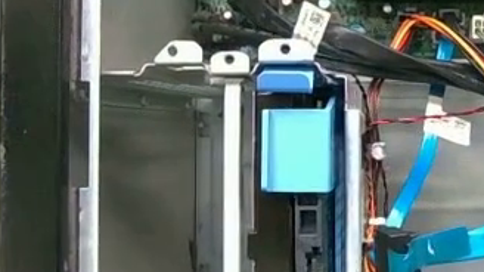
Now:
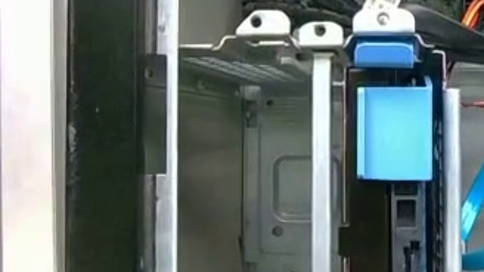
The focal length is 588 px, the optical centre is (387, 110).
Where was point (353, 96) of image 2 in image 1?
[259, 117]
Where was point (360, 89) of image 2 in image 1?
[265, 111]
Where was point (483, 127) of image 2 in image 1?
[416, 139]
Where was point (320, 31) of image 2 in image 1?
[230, 60]
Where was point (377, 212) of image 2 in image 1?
[282, 220]
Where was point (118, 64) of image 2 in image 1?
[44, 90]
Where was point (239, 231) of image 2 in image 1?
[191, 235]
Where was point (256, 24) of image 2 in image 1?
[172, 53]
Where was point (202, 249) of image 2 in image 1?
[146, 252]
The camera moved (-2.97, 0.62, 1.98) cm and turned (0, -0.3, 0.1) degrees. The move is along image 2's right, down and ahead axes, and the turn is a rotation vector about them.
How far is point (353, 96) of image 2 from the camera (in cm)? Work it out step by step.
In image 1: (259, 117)
Lens distortion: small
With the camera's turn undone = (259, 117) rotated by (0, 0.3, -0.1) degrees = (262, 117)
Parallax in x = 262 − 353 = -91 px
Pixels from centre = 262 − 387 = -125 px
Depth = (focal length × move right − pixels from centre × move ahead) ÷ parallax = (588 × (-2.97) − (-125) × 1.98) ÷ (-91) = (-1746.36 − (-247.5)) ÷ (-91) = -1498.86 ÷ (-91) = 16.5 cm
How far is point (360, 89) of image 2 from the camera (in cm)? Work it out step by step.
In image 1: (265, 111)
Lens distortion: small
With the camera's turn undone = (265, 111) rotated by (0, 0.3, -0.1) degrees = (268, 111)
Parallax in x = 268 − 360 = -92 px
Pixels from centre = 268 − 387 = -119 px
Depth = (focal length × move right − pixels from centre × move ahead) ÷ parallax = (588 × (-2.97) − (-119) × 1.98) ÷ (-92) = (-1746.36 − (-235.62)) ÷ (-92) = -1510.74 ÷ (-92) = 16.4 cm
